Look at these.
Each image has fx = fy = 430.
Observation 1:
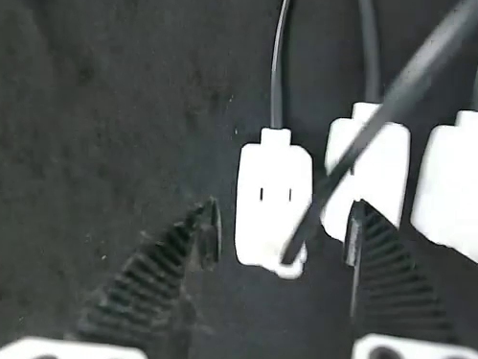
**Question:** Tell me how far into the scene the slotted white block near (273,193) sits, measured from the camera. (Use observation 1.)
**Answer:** 183 millimetres.

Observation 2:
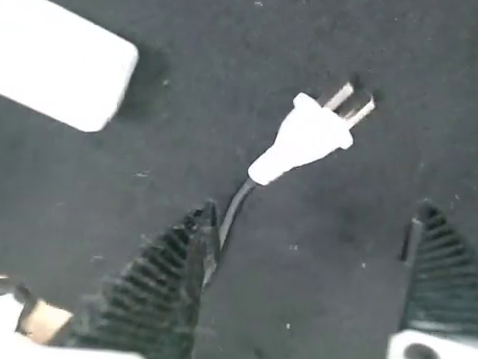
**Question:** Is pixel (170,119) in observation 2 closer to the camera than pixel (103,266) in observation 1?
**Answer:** Yes.

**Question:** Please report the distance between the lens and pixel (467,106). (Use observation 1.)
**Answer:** 192 millimetres.

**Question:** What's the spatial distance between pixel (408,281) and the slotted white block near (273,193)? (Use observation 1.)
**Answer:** 91 millimetres.

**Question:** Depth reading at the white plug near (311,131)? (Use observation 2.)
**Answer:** 156 millimetres.

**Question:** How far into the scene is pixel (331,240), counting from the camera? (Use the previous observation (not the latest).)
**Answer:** 202 millimetres.

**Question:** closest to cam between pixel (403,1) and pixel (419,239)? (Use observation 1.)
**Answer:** Pixel (403,1).

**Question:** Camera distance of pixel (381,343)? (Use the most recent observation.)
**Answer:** 213 millimetres.

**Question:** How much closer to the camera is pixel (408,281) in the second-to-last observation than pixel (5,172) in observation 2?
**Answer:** 78 millimetres.

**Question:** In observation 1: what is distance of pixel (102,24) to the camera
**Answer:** 173 millimetres.

